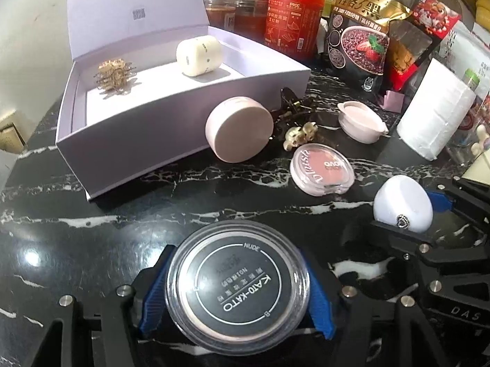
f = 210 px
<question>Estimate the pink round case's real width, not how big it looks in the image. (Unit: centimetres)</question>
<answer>4.7</answer>
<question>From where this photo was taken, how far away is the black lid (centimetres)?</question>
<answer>8.5</answer>
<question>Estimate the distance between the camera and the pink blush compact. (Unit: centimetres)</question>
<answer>16.2</answer>
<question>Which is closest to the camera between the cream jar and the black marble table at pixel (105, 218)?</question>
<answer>black marble table</answer>
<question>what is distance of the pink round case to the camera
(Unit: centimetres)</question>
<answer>14.7</answer>
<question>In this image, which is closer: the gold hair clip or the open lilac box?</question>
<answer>open lilac box</answer>
